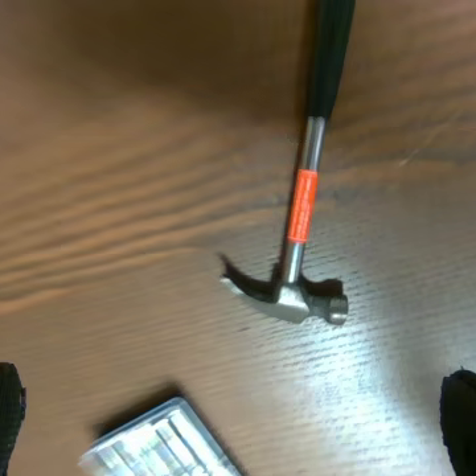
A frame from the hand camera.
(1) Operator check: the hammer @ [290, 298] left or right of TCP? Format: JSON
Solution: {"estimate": "right"}
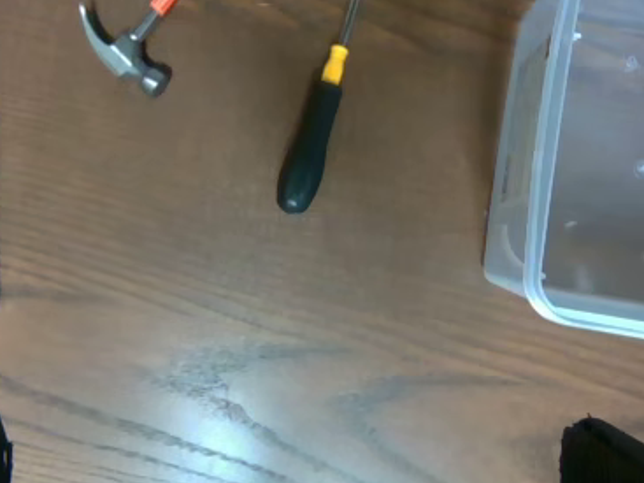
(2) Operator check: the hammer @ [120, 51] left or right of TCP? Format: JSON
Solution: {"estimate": "left"}
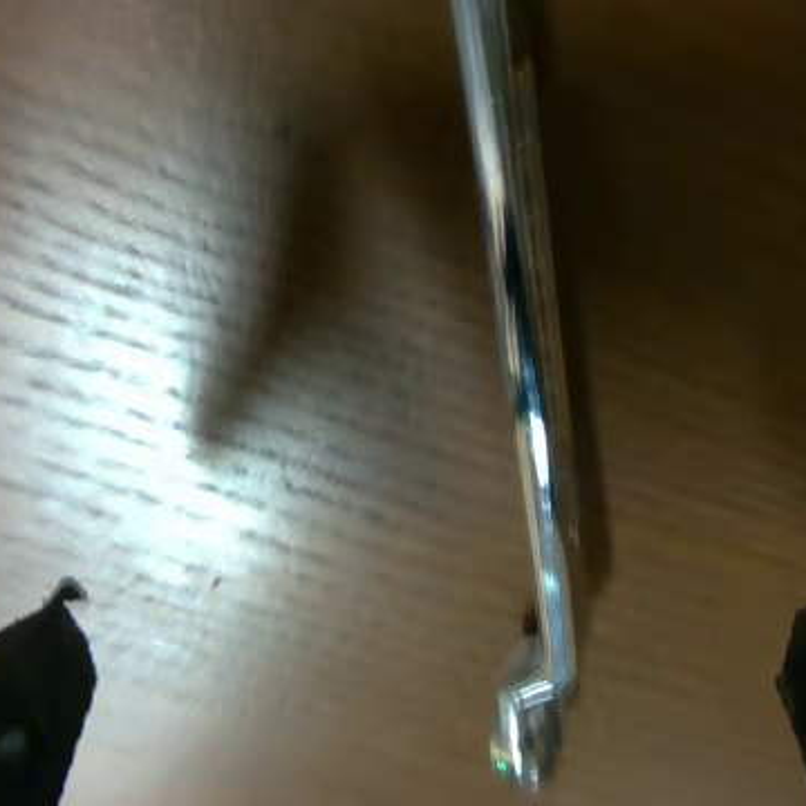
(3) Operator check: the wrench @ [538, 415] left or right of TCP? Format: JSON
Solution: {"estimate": "right"}
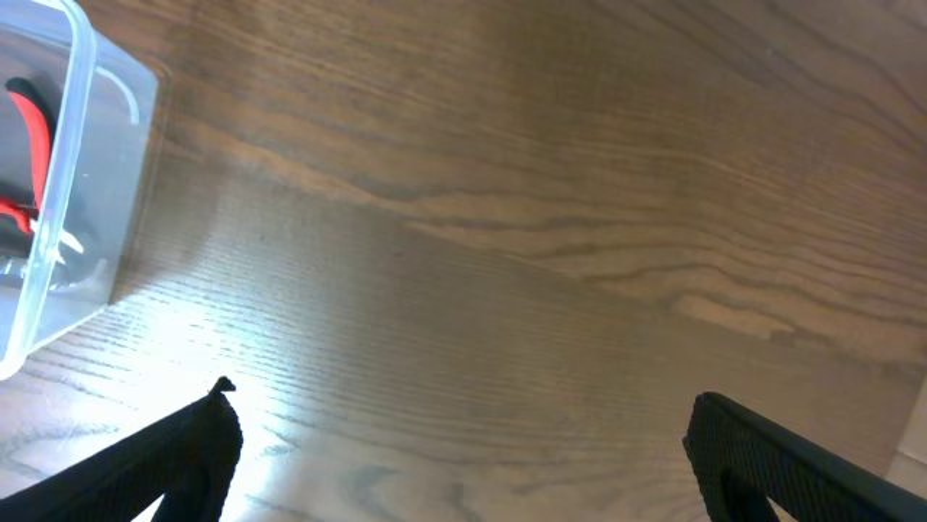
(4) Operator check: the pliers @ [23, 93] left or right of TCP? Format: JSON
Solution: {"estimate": "left"}
